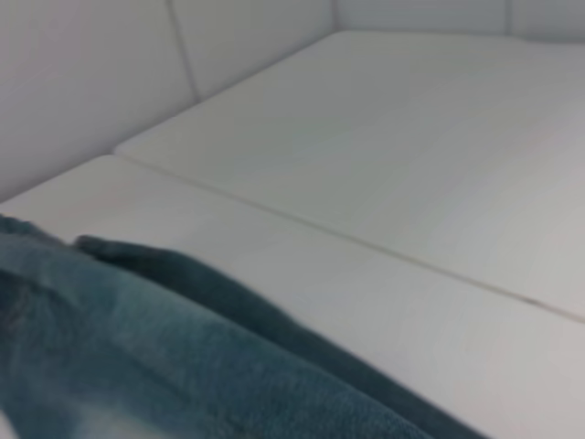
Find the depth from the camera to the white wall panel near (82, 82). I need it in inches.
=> Looks like 33.2 in.
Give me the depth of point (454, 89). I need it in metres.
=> About 0.826 m from the camera.
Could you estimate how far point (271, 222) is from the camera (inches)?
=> Point (271, 222) sits about 24.3 in away.
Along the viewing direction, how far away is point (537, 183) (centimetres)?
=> Maybe 57.2 cm.
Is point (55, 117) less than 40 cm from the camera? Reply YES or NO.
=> NO.
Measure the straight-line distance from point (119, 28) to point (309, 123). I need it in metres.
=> ~0.326 m
